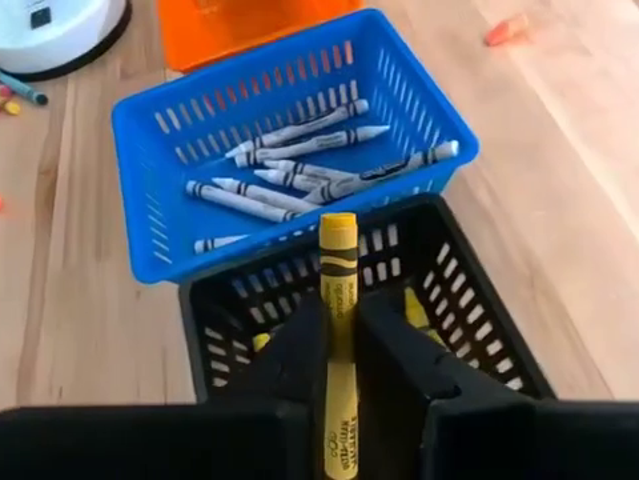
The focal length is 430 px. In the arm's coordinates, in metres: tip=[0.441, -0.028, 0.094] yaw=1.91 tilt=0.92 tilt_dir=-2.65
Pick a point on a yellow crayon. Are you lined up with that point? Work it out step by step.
Yellow crayon: at (337, 287)
Going straight down, the gripper lands at: (346, 313)
Gap right in the picture ~ -0.001 m
Gap up in the picture ~ 0.001 m
Picture right, in the arm's axes = (cos(yaw), sin(yaw)) = (cos(1.91), sin(1.91)) = (-0.333, 0.943)
Picture up, in the arm's axes = (-sin(yaw), cos(yaw)) = (-0.943, -0.333)
Move = gap right * picture right + gap up * picture up = -0.001 * (-0.333, 0.943) + 0.001 * (-0.943, -0.333) = (-0.001, -0.001) m
New position = tip + move = (0.441, -0.028) + (-0.001, -0.001) = (0.440, -0.029) m
Distance to move = sqrt((-0.001)**2 + (-0.001)**2) = 0.001 m
Lined up (within 0.02 m)? 0.001 < 0.02, so yes
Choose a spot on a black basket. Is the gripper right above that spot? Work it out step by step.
Black basket: at (463, 314)
Going straight down, the gripper lands at: (346, 313)
Gap right in the picture ~ 0.041 m
Gap up in the picture ~ 0.023 m
Picture right, in the arm's axes = (cos(yaw), sin(yaw)) = (cos(1.91), sin(1.91)) = (-0.333, 0.943)
Picture up, in the arm's axes = (-sin(yaw), cos(yaw)) = (-0.943, -0.333)
Move = gap right * picture right + gap up * picture up = 0.041 * (-0.333, 0.943) + 0.023 * (-0.943, -0.333) = (-0.035, 0.031) m
New position = tip + move = (0.441, -0.028) + (-0.035, 0.031) = (0.406, 0.003) m
Distance to move = sqrt((-0.035)**2 + 0.031**2) = 0.047 m
Lined up (within 0.02 m)? 0.047 >= 0.02, so no
